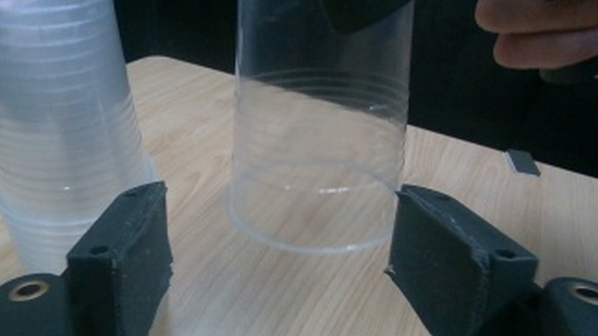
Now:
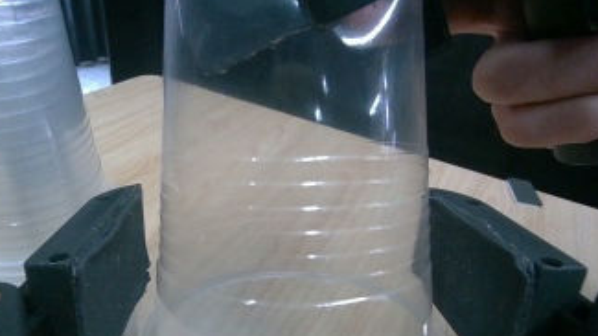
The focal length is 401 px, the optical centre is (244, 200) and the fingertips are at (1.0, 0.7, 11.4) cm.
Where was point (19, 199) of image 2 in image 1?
[72, 165]
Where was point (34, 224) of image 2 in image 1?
[83, 189]
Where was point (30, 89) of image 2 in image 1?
[86, 66]
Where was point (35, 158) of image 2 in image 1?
[87, 129]
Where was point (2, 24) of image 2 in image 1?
[67, 7]
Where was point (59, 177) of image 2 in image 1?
[107, 146]
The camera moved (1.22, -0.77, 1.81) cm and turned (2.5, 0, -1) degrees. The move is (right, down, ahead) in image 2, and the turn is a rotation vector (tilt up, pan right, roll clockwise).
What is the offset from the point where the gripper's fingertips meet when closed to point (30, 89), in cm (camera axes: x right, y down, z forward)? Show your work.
Same point in image 1: (86, 66)
Lens distortion: small
Without the rotation = (86, 66) rotated by (-2.5, 0, 1) degrees = (90, 83)
Parallax in x = 90 - 30 = 60 px
Pixels from centre = 90 - 244 = -154 px
Depth = (focal length × move right - pixels from centre × move ahead) / parallax = (401 × 1.22 - (-154) × 1.81) / 60 = (489.22 - (-278.74)) / 60 = 767.96 / 60 = 12.8 cm
Right of the camera = (x - centre x) × depth / focal length = (30 - 244) × 12.8 / 401 = -6.8 cm
Down from the camera = (y - centre y) × depth / focal length = (89 - 200) × 12.8 / 401 = -3.5 cm
Offset = (right, down, depth) - fingertips = (-6.8, -3.5, 12.8) - (1.0, 0.7, 11.4) = (-7.8, -4.2, 1.4) cm
Would closing now pinch that exact spot? no
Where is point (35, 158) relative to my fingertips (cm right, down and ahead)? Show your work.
Same point in image 1: (87, 129)
Lens distortion: small
Without the rotation = (87, 129) rotated by (-2.5, 0, 1) degrees = (89, 144)
Parallax in x = 89 - 35 = 54 px
Pixels from centre = 89 - 244 = -155 px
Depth = (focal length × move right - pixels from centre × move ahead) / parallax = (401 × 1.22 - (-155) × 1.81) / 54 = (489.22 - (-280.55)) / 54 = 769.77 / 54 = 14.3 cm
Right of the camera = (x - centre x) × depth / focal length = (35 - 244) × 14.3 / 401 = -7.5 cm
Down from the camera = (y - centre y) × depth / focal length = (158 - 200) × 14.3 / 401 = -1.5 cm
Offset = (right, down, depth) - fingertips = (-7.5, -1.5, 14.3) - (1.0, 0.7, 11.4) = (-8.5, -2.2, 2.9) cm
Would closing now pinch that exact spot? no
